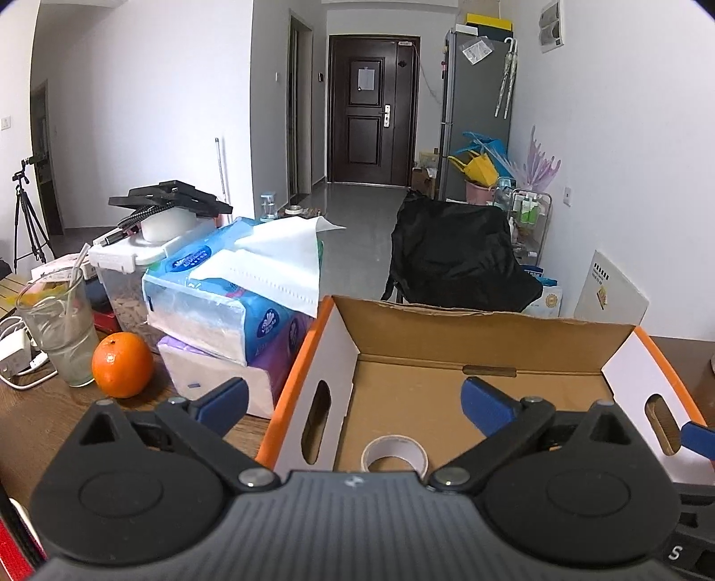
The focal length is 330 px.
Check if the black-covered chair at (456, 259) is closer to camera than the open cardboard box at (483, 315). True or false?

False

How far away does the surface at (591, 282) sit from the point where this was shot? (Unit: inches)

45.2 in

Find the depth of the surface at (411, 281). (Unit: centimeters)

123.2 cm

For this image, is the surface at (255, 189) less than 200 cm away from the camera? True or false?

False

